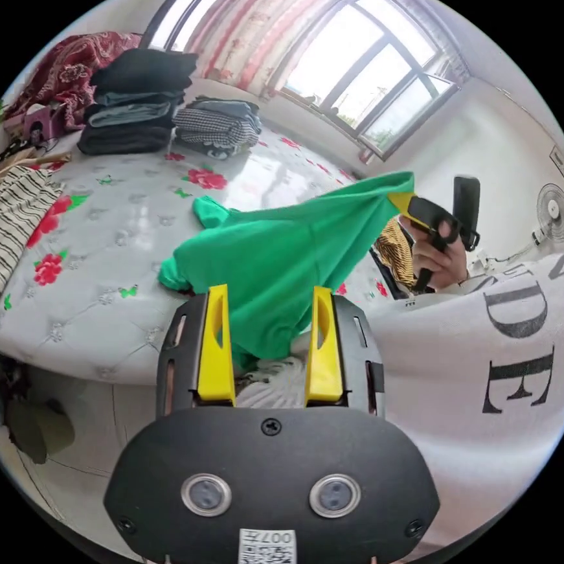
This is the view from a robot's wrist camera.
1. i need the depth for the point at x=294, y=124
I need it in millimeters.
1448 millimeters
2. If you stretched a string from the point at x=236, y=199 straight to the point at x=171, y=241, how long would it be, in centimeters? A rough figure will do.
28 centimeters
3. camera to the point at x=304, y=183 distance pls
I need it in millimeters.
926 millimeters
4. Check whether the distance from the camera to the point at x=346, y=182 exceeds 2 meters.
No
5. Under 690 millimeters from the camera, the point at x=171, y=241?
Yes
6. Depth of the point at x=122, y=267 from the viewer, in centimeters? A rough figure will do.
27 centimeters
